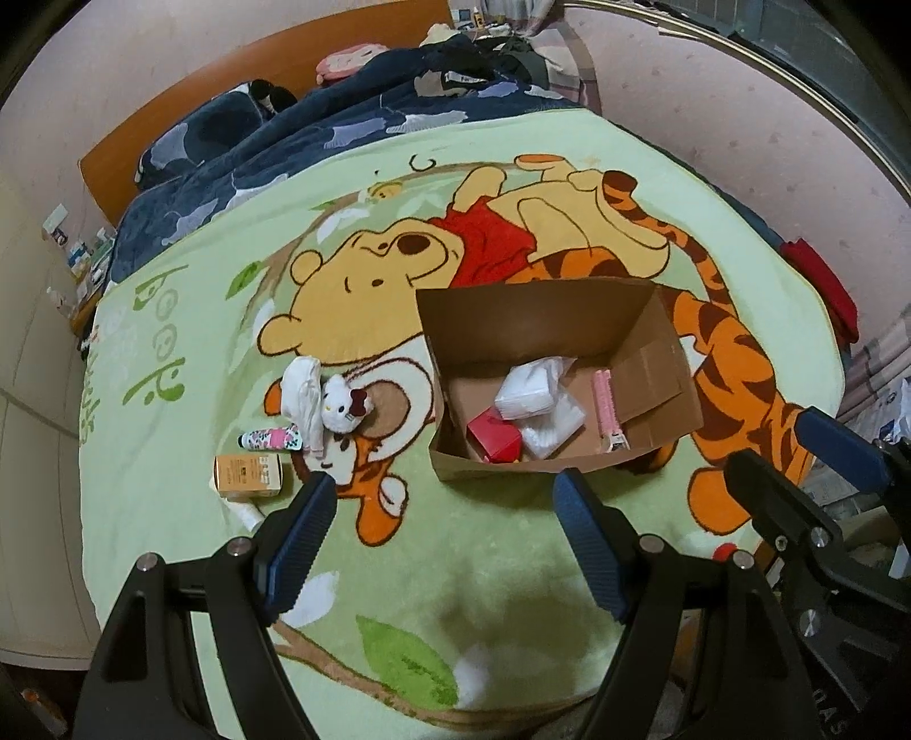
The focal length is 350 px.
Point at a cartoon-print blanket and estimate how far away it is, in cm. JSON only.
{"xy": [444, 612], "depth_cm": 31.3}
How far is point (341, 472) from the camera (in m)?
0.405
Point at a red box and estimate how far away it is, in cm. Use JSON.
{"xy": [498, 438], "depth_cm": 35.3}
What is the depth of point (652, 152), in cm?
69.0
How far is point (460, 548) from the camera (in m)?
0.346
